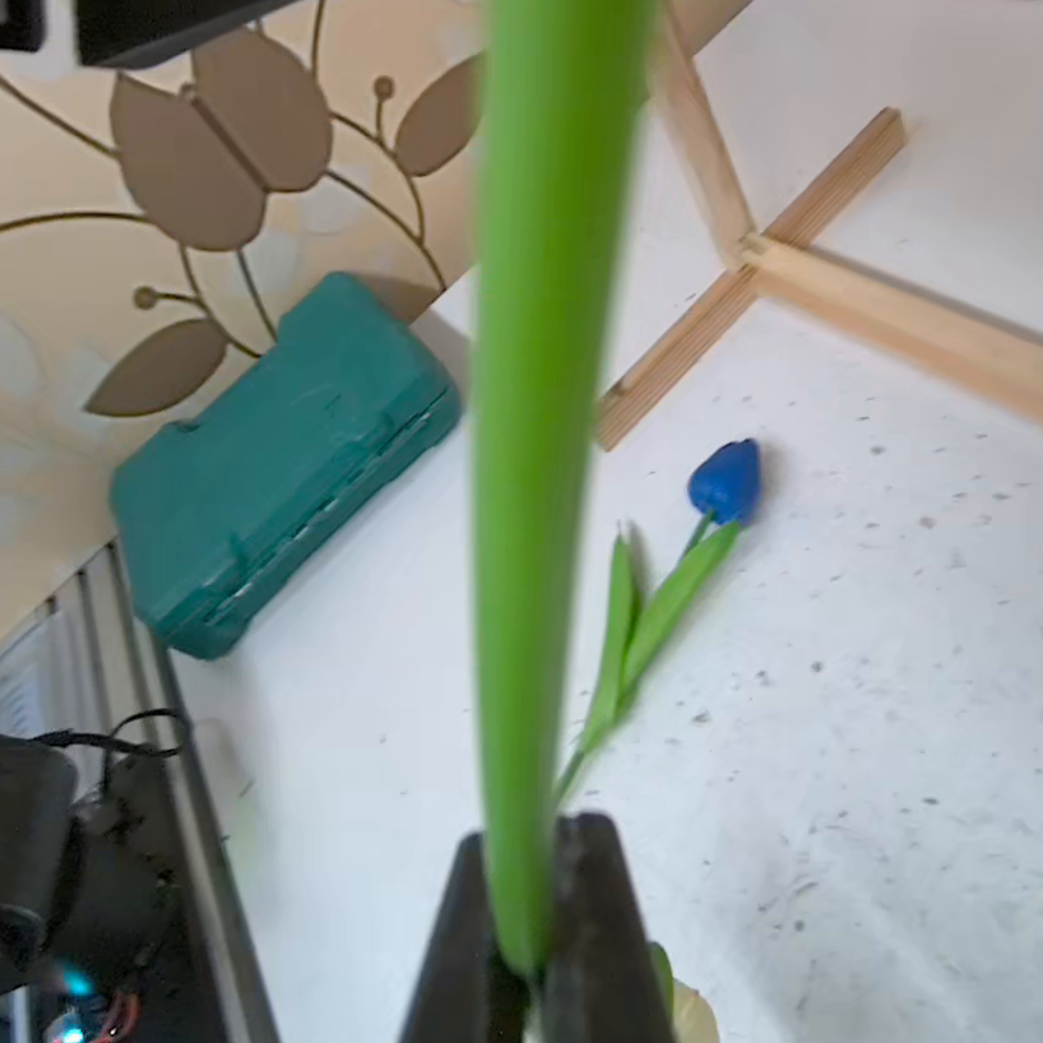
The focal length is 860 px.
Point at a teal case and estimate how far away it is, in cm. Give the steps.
Pixel: (251, 478)
Edge pixels: (133, 598), (407, 329)
Size in pixels = √((407 - 133)² + (598 - 329)²) = 384 px
Physical size ≈ 24.5 cm
Distance from the camera = focal length · physical size / size in pixels = 860 · 24.5 / 384 = 54.9 cm
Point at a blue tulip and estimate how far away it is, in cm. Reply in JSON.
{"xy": [727, 478], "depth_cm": 42.0}
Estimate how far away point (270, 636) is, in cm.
55.7
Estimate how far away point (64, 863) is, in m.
0.396
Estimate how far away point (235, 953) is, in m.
0.431
